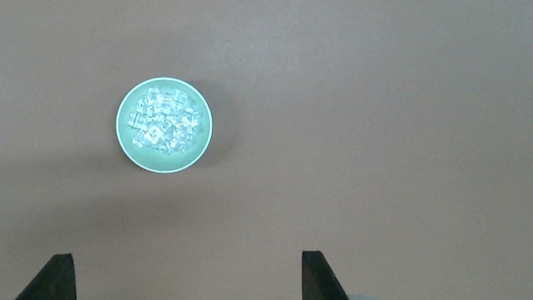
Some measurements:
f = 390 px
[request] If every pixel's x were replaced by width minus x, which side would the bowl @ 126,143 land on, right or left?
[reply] Right
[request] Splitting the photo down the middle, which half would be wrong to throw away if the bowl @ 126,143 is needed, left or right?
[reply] Left
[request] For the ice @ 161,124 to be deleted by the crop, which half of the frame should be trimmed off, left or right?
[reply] Left
